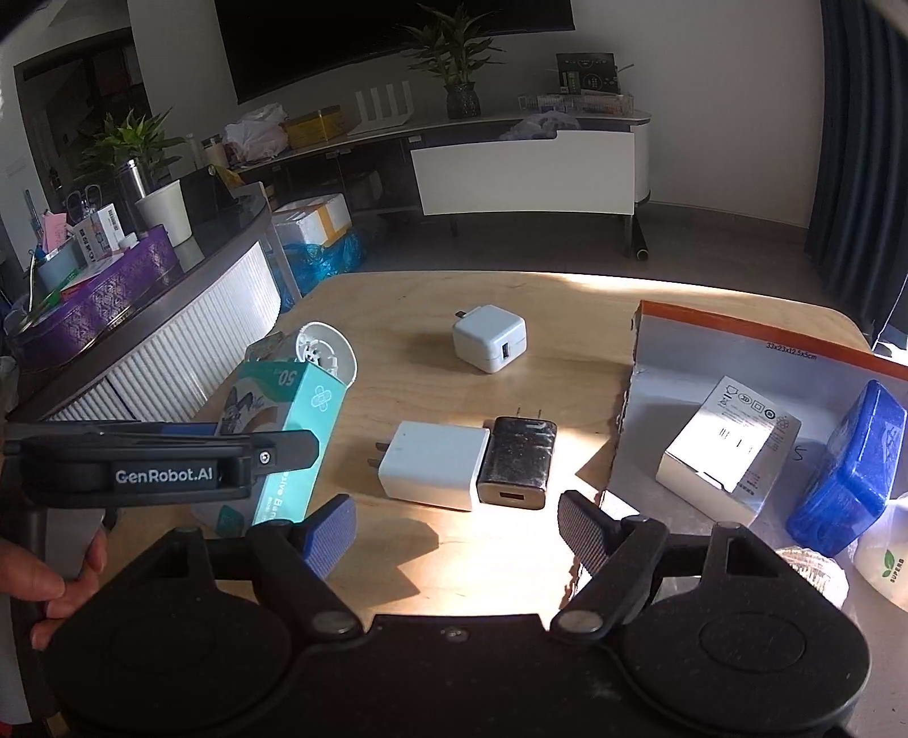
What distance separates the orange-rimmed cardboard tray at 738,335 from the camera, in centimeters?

Approximately 21.1 cm

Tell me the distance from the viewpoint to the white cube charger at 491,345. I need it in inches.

Approximately 10.5 in

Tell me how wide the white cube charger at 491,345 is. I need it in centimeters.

Approximately 5.0 cm

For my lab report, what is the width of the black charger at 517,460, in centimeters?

Approximately 3.3 cm

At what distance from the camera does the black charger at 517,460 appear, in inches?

Approximately 7.9 in

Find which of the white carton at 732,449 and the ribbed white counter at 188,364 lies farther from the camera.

The ribbed white counter

